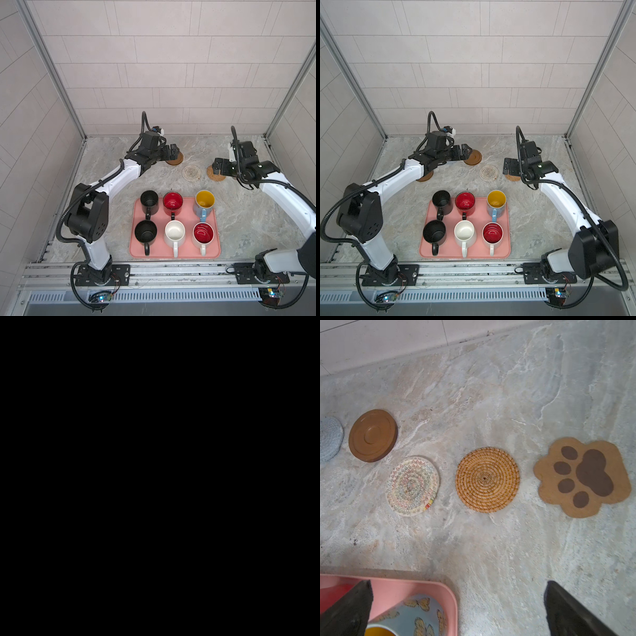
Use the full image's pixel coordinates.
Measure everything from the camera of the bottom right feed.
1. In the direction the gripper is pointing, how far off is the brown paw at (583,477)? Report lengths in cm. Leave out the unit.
18.2
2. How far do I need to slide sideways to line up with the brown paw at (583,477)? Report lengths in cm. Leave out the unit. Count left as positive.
-19.8
